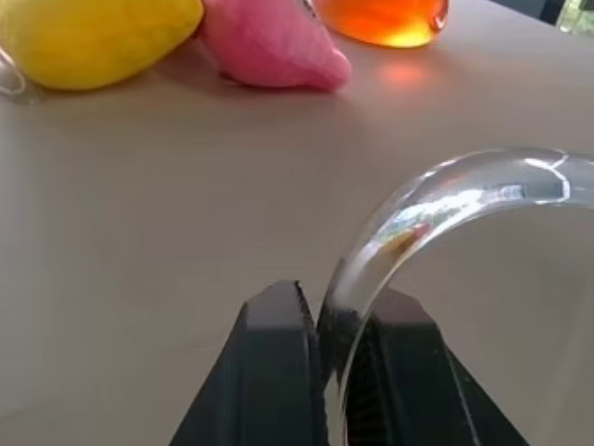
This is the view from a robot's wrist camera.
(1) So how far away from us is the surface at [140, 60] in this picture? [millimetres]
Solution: The surface at [140, 60] sits about 328 millimetres away.
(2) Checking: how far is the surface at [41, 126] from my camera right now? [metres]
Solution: Looks like 0.290 metres.
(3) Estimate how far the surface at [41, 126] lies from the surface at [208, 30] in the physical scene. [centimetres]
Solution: Around 10.4 centimetres, point to point.
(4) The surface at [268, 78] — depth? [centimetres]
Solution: It's about 36.6 centimetres away.
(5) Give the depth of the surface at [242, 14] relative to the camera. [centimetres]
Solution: 34.7 centimetres.
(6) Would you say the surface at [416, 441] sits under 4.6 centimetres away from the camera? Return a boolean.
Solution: False
